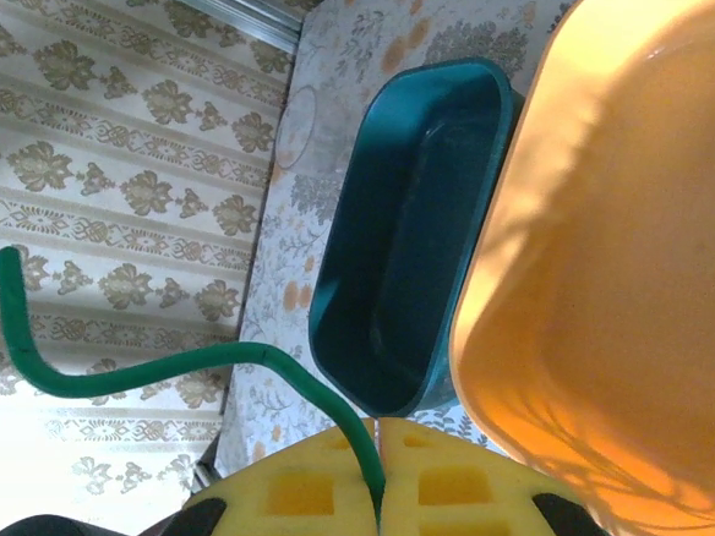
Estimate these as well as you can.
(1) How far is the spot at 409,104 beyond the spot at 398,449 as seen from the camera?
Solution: 317 mm
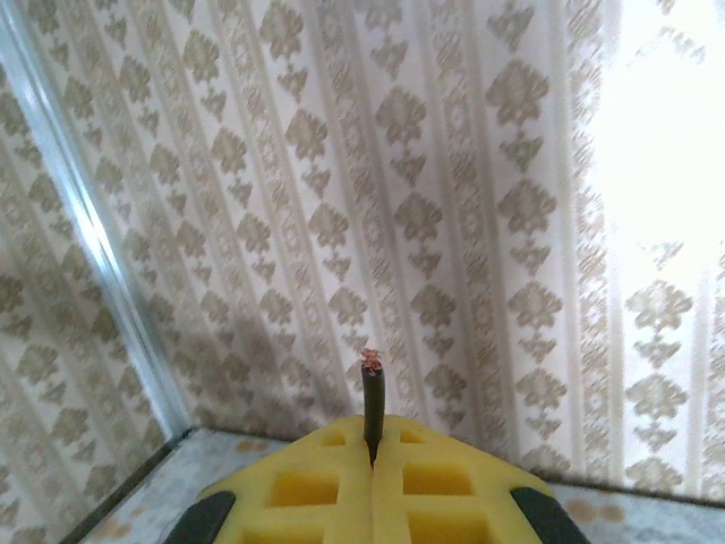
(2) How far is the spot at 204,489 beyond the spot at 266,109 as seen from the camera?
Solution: 175 mm
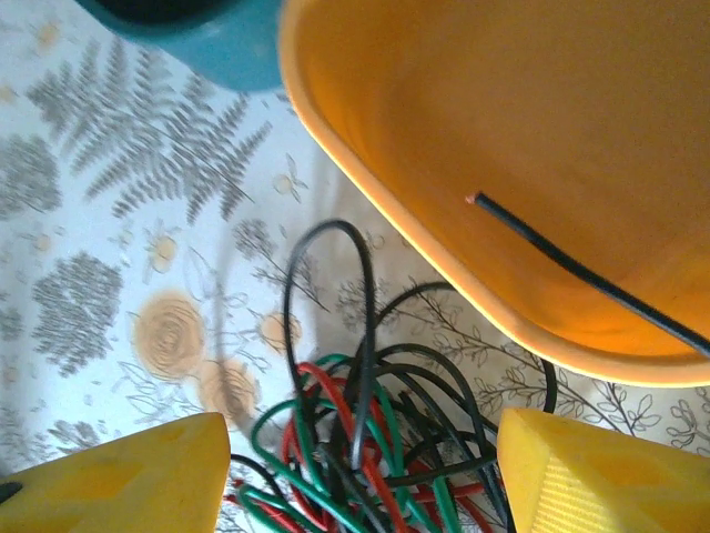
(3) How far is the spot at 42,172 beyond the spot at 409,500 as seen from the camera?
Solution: 85 mm
